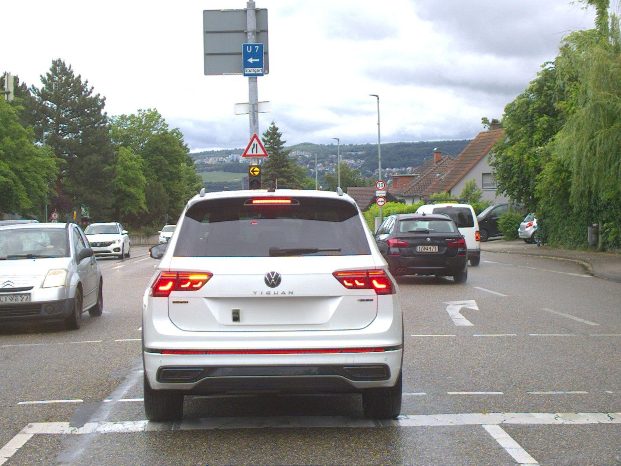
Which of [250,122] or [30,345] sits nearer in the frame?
[30,345]

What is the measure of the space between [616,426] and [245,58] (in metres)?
32.4

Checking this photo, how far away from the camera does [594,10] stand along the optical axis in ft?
150

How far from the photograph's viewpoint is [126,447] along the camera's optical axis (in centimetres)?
859

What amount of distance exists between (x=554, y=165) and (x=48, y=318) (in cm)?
3349

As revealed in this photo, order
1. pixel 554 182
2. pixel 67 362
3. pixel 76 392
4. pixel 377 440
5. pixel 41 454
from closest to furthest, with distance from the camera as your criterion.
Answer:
pixel 41 454
pixel 377 440
pixel 76 392
pixel 67 362
pixel 554 182

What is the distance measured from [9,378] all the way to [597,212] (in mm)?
36404

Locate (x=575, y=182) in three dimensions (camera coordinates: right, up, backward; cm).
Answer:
(922, 175, -4644)

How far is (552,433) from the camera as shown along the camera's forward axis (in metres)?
9.11

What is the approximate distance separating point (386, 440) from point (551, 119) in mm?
44687

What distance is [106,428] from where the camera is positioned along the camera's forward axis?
9389 mm

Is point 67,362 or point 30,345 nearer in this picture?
point 67,362

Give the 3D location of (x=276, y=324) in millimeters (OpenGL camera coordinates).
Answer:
(-218, -588, -8606)

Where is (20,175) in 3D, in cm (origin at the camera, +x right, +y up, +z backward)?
(-1721, 338, -7858)

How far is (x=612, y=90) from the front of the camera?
40.5 metres

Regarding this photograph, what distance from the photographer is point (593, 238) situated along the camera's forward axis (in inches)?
1876

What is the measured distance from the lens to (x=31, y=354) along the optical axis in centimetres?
1471

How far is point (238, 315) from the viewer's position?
28.3ft

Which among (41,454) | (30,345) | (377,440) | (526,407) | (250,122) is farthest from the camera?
(250,122)

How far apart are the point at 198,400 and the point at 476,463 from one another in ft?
5.98

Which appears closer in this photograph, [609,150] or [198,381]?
[198,381]

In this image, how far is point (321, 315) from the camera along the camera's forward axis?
869cm

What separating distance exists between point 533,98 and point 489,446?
153 feet
